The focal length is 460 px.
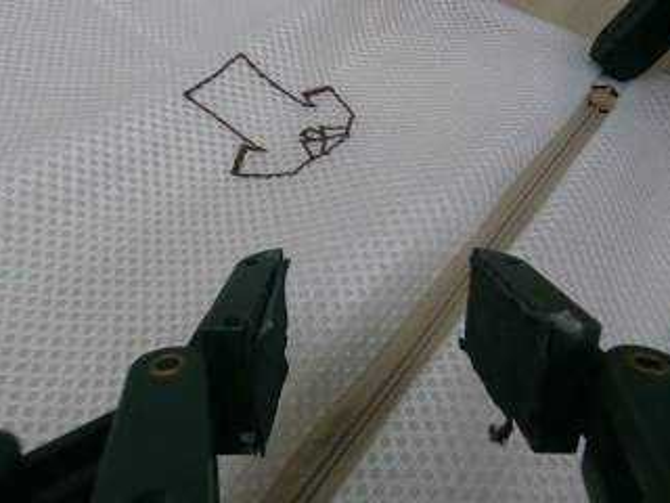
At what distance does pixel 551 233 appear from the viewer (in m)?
0.163

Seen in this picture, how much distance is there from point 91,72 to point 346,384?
0.541 ft

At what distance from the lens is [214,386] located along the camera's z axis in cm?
7.1

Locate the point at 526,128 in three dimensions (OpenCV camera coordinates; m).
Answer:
(0.083, -0.053, 0.194)

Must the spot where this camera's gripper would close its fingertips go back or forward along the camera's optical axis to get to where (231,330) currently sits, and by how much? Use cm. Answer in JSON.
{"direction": "back", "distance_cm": 4.4}

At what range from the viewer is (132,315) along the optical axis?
0.443ft

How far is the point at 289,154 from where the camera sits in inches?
6.92

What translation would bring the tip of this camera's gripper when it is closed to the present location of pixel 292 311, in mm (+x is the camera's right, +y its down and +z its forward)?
(-24, 11, 25)

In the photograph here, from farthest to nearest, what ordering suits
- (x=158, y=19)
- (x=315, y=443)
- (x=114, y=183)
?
1. (x=158, y=19)
2. (x=114, y=183)
3. (x=315, y=443)

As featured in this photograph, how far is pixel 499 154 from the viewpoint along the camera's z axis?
0.606 ft

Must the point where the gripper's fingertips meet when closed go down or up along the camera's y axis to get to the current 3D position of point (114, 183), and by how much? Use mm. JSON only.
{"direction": "up", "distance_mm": 31}

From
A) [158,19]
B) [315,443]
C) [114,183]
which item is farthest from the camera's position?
[158,19]

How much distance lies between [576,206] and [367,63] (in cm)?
11.1

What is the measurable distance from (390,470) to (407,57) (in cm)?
18.1

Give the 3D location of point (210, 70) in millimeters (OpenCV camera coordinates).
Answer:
(-54, -79, 197)

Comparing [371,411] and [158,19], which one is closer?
[371,411]

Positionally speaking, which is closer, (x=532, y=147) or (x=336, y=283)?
(x=336, y=283)

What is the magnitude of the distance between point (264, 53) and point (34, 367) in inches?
6.07

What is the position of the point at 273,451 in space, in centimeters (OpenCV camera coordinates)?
(-1.6, 5.1, 11.6)

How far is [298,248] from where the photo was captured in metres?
0.153

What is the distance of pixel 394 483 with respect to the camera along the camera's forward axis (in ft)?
0.382

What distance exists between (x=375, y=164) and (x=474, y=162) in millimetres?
40

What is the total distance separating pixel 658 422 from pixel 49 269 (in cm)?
15.4

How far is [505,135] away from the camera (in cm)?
19.2

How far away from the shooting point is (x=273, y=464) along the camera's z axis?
111mm

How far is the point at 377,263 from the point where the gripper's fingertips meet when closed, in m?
0.038

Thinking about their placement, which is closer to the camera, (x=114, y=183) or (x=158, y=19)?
(x=114, y=183)
